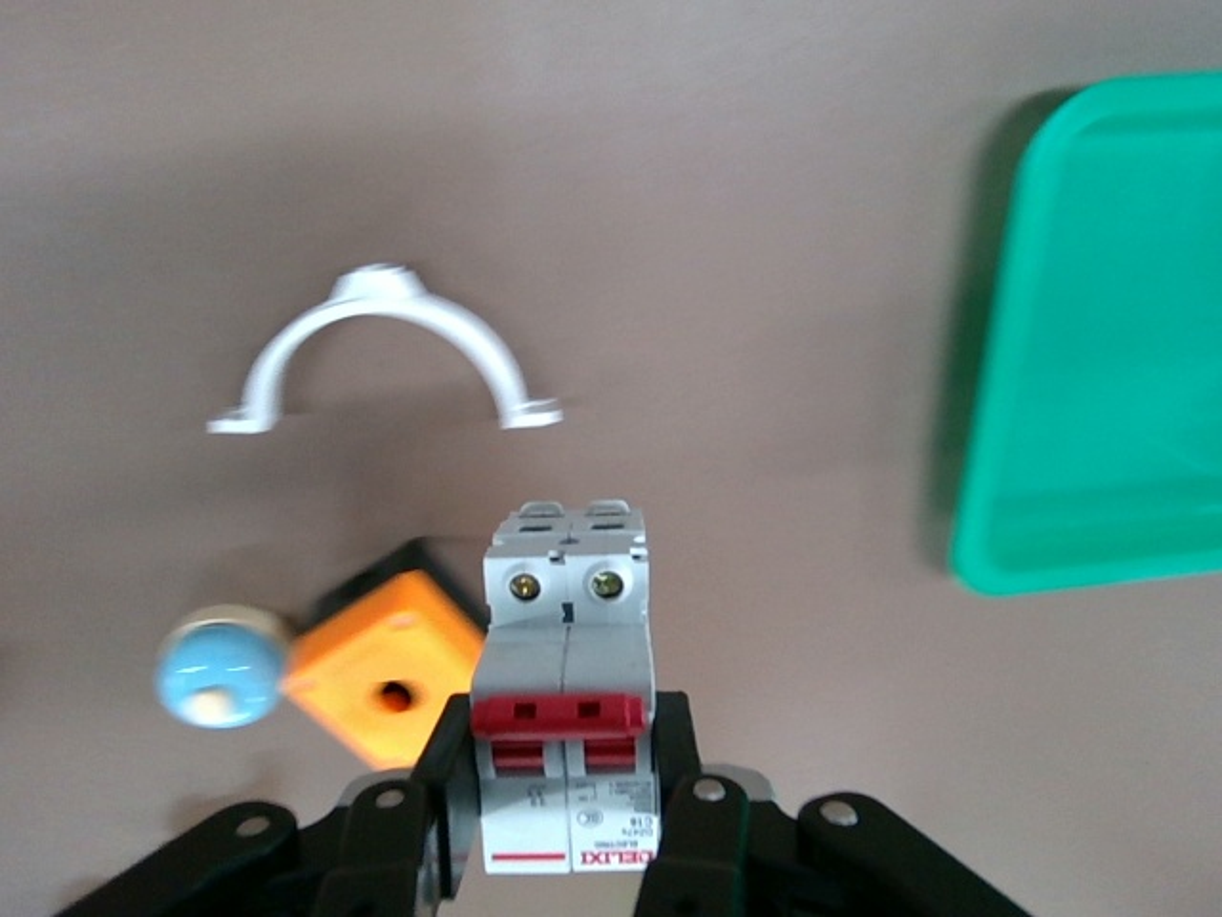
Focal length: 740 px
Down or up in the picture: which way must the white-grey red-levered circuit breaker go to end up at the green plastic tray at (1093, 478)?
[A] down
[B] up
[B]
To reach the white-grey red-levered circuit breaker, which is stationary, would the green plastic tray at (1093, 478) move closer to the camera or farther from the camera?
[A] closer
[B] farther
[A]
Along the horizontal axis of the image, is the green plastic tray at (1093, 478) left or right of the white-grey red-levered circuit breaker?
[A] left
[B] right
[B]
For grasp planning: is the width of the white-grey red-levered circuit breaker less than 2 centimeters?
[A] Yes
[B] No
[B]
